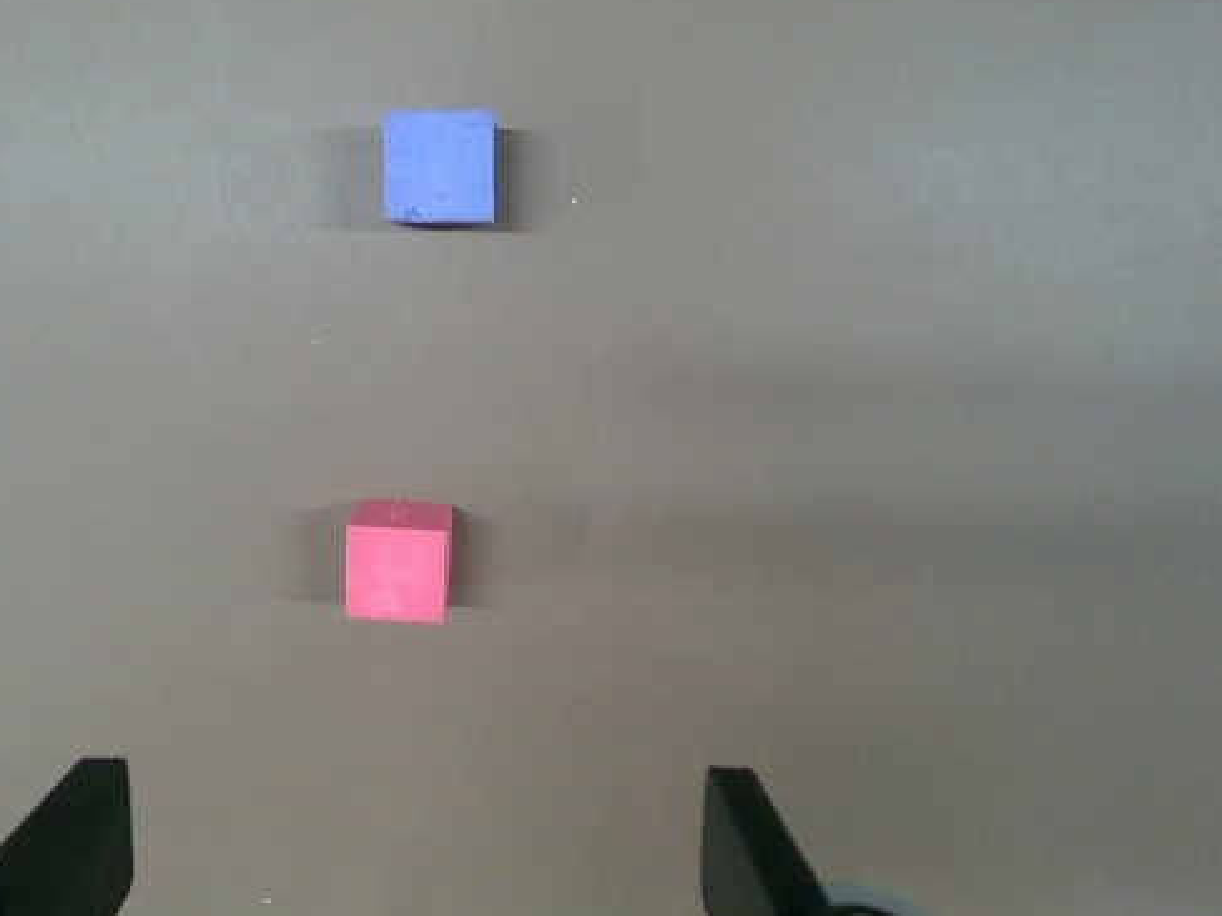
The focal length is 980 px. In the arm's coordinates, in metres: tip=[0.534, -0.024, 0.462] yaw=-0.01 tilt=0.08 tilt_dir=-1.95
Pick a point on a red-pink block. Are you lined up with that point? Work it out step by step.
Red-pink block: at (397, 580)
Spot straight below the gripper: (483, 436)
Gap right in the image ≈ -0.052 m
Gap up in the image ≈ -0.079 m
Image right, in the arm's axes = (cos(yaw), sin(yaw)) = (cos(-0.01), sin(-0.01)) = (1.000, -0.010)
Image up, in the arm's axes = (-sin(yaw), cos(yaw)) = (0.010, 1.000)
Move = gap right × image right + gap up × image up = -0.052 × (1.000, -0.010) + (-0.079) × (0.010, 1.000) = (-0.053, -0.078) m
Goal = tip + move = (0.534, -0.024) + (-0.053, -0.078) = (0.481, -0.102) m
Distance to move = √((-0.053)² + (-0.078)²) = 0.094 m
Lined up (within 0.02 m)? 0.094 ≥ 0.02, so no
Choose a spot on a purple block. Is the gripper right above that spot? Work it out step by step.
Purple block: at (435, 149)
Spot straight below the gripper: (483, 436)
Gap right in the image ≈ -0.023 m
Gap up in the image ≈ 0.170 m
Image right, in the arm's axes = (cos(yaw), sin(yaw)) = (cos(-0.01), sin(-0.01)) = (1.000, -0.010)
Image up, in the arm's axes = (-sin(yaw), cos(yaw)) = (0.010, 1.000)
Move = gap right × image right + gap up × image up = -0.023 × (1.000, -0.010) + 0.170 × (0.010, 1.000) = (-0.021, 0.170) m
Goal = tip + move = (0.534, -0.024) + (-0.021, 0.170) = (0.513, 0.146) m
Distance to move = √((-0.021)² + 0.170²) = 0.171 m
Lined up (within 0.02 m)? 0.171 ≥ 0.02, so no
